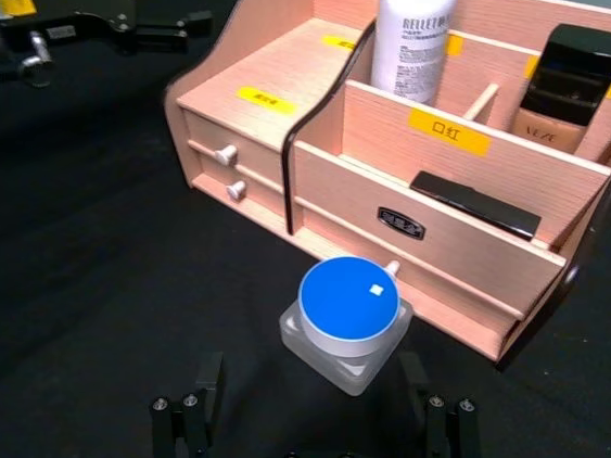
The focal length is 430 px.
the blue lid located at x=346, y=321 distance from lens	221 millimetres.
the tall white bottle located at x=412, y=34 depth from viewpoint	247 millimetres.
deeper object, the point at x=231, y=369 vs the point at x=535, y=321	The point at x=231, y=369.
depth of the point at x=191, y=47	551 millimetres.
